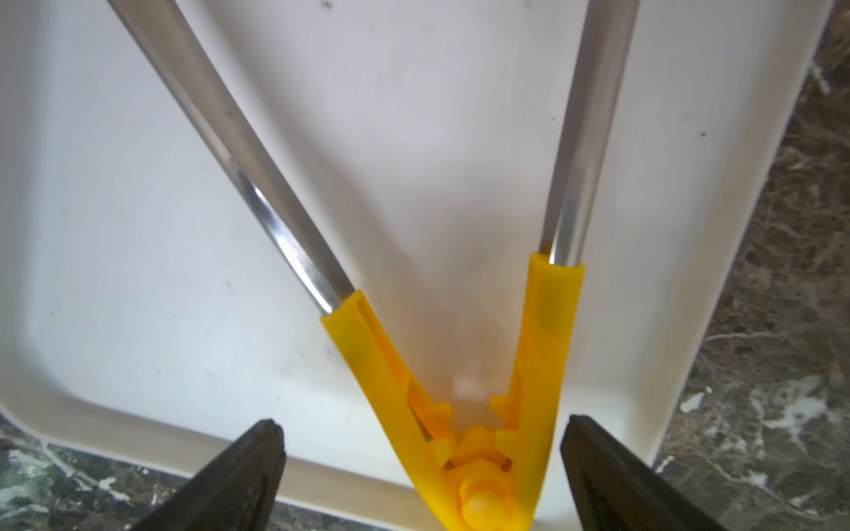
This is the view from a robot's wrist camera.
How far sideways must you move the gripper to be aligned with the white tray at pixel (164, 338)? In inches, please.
Left by 4.3 inches.
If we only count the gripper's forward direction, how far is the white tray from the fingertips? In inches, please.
1.4 inches.
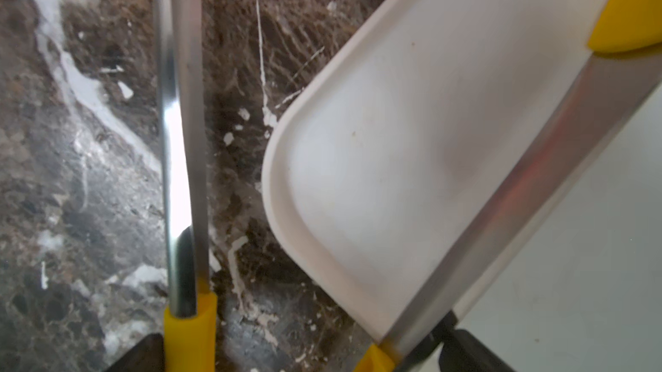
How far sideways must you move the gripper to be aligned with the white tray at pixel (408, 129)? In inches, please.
Right by 1.5 inches.
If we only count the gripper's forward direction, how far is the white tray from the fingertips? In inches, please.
1.9 inches.
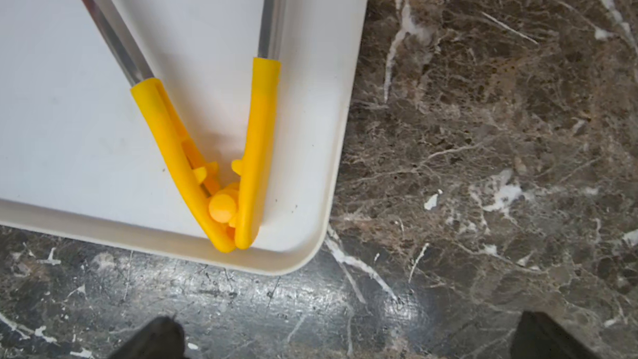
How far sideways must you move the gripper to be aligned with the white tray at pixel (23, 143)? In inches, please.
Left by 8.2 inches.
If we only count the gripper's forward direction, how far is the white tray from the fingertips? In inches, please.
5.2 inches.
